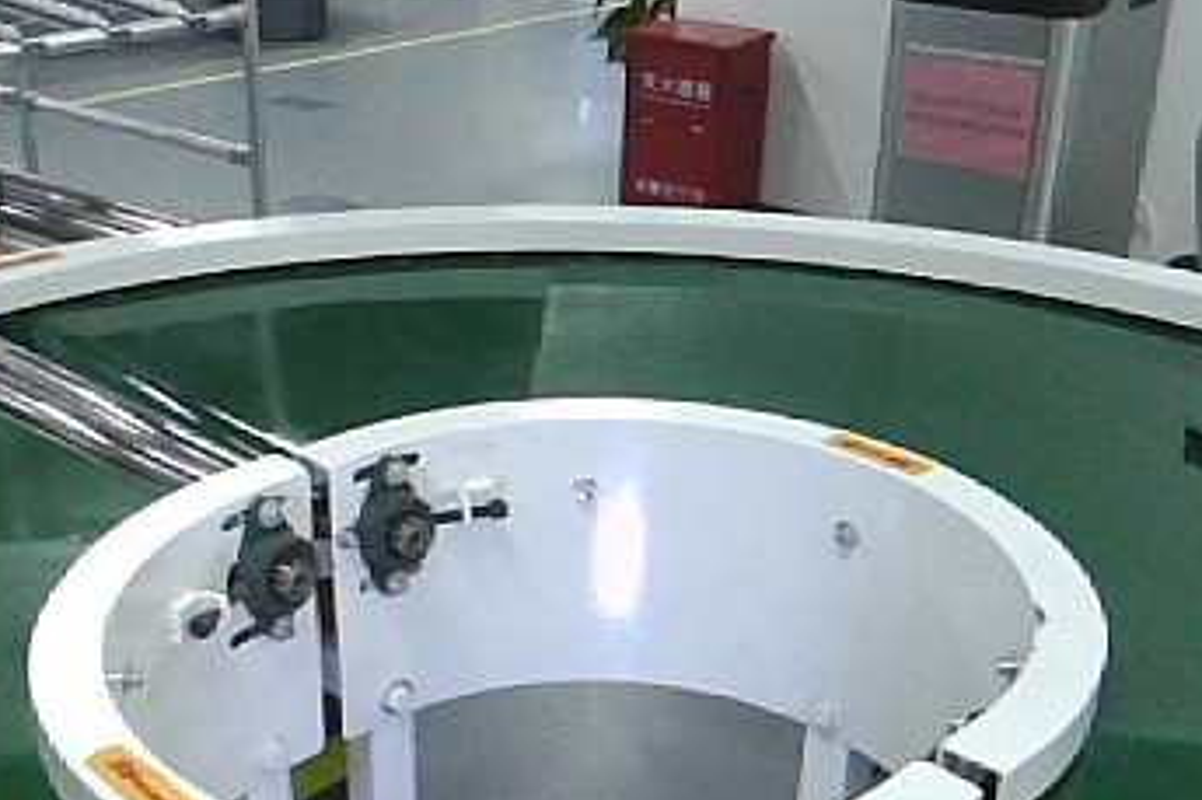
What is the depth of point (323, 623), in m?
1.248
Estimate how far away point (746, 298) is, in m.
1.754
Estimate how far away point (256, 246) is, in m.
1.705
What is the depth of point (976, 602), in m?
1.118
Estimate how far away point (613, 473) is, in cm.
129.1
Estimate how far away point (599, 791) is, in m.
2.308
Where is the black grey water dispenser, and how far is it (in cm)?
(1022, 96), 331.2 cm
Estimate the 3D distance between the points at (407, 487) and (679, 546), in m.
0.219
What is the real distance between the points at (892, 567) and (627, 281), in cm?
61.0
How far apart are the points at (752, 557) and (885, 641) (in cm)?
12.1
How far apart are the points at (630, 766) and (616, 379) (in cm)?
101.1
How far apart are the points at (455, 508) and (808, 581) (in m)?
0.266
